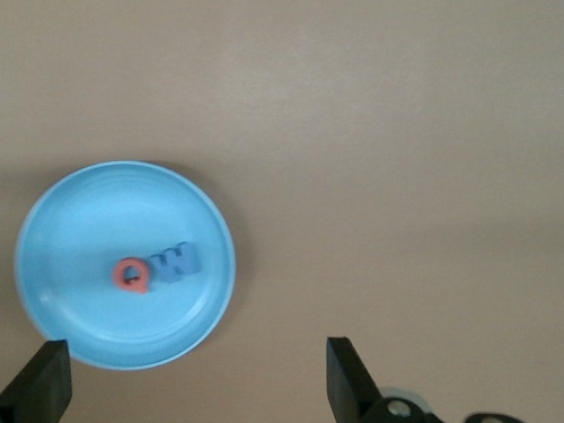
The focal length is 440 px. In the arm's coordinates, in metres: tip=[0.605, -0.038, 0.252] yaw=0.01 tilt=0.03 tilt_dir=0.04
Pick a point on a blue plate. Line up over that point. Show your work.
Blue plate: pixel (108, 212)
Where the gripper would land: (205, 219)
Offset right in the picture ≈ -0.091 m
Offset up in the picture ≈ 0.006 m
Picture right, in the arm's axes = (cos(yaw), sin(yaw)) = (cos(0.01), sin(0.01)) = (1.000, 0.010)
Picture up, in the arm's axes = (-sin(yaw), cos(yaw)) = (-0.010, 1.000)
Move = offset right × picture right + offset up × picture up = -0.091 × (1.000, 0.010) + 0.006 × (-0.010, 1.000) = (-0.091, 0.005) m
Goal = tip + move = (0.605, -0.038) + (-0.091, 0.005) = (0.514, -0.033) m
Distance to move = √((-0.091)² + 0.005²) = 0.091 m
Lined up before the move (within 0.02 m)? 0.091 ≥ 0.02, so no
